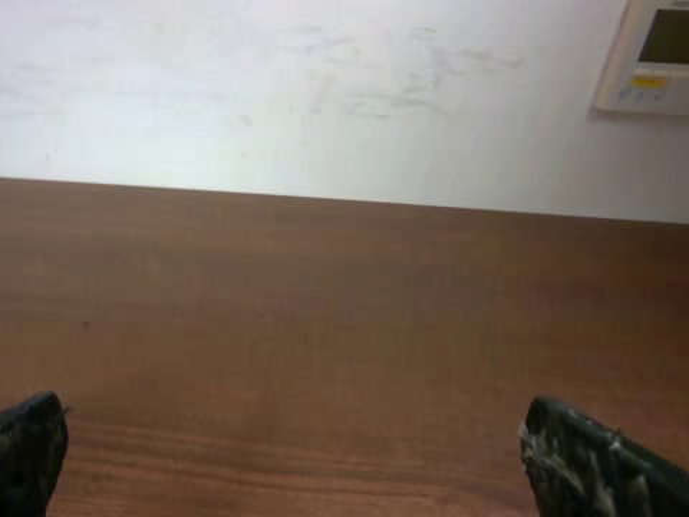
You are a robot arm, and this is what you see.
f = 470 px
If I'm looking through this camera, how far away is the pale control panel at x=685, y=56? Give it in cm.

55.1cm

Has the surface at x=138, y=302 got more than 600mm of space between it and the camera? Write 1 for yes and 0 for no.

0

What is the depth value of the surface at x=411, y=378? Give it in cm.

35.3cm

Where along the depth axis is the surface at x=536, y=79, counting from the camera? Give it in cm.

56.4cm

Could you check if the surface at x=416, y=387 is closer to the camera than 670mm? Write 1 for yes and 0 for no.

1

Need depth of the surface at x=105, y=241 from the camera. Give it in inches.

18.6in

